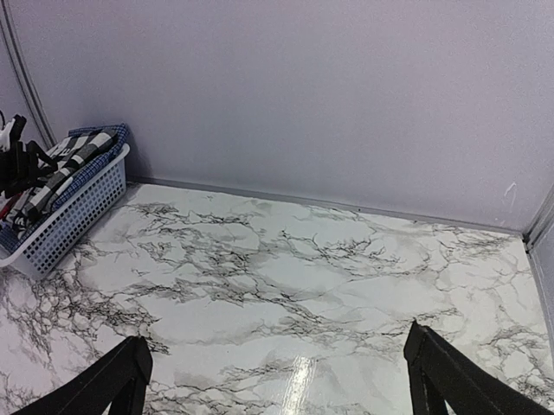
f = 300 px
In the comparison between the spot at (190, 130) and the spot at (436, 57), the closer to the camera is the spot at (436, 57).
The spot at (410, 369) appears at a camera distance of 8.7 cm.
Relative to the camera, the spot at (412, 354) sits at a depth of 8.7 cm.
